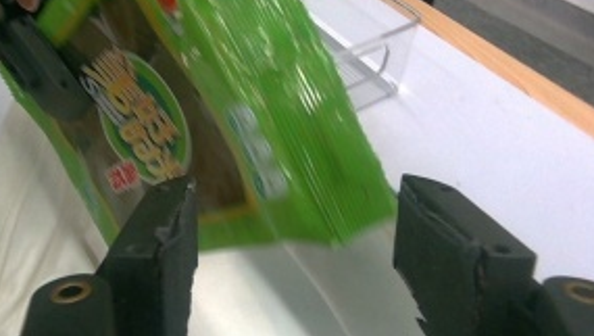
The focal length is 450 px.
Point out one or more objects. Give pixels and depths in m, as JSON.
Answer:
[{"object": "packet", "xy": [236, 113], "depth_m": 0.139}]

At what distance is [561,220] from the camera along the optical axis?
34.6 cm

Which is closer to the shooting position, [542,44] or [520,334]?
[520,334]

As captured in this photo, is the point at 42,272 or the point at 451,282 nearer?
the point at 451,282

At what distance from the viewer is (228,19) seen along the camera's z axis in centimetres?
13.6

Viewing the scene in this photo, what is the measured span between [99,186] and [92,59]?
0.060 m

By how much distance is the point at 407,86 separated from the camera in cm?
43.5

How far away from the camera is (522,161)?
14.98 inches

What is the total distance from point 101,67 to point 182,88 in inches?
1.69

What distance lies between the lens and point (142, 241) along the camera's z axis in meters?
0.073

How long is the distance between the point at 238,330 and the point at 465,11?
169.6cm

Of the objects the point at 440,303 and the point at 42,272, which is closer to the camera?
the point at 440,303

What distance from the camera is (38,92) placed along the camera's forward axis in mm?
173

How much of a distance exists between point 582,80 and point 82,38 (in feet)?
5.386

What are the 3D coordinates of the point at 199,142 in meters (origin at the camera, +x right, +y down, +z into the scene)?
(-0.034, -0.008, 0.153)

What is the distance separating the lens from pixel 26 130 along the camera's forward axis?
0.250 meters

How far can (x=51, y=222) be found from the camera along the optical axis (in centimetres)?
25.6

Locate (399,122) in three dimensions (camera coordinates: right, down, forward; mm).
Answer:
(87, -39, 404)
